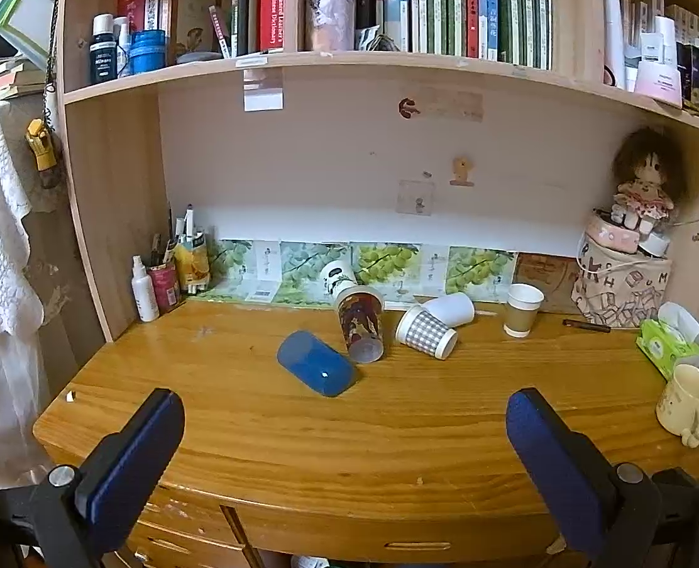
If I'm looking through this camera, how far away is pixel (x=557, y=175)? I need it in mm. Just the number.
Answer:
699
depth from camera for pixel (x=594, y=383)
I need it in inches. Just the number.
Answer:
21.3
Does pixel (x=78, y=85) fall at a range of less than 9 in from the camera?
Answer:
nope
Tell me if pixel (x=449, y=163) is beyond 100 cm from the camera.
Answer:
nope
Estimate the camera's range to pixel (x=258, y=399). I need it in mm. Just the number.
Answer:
529
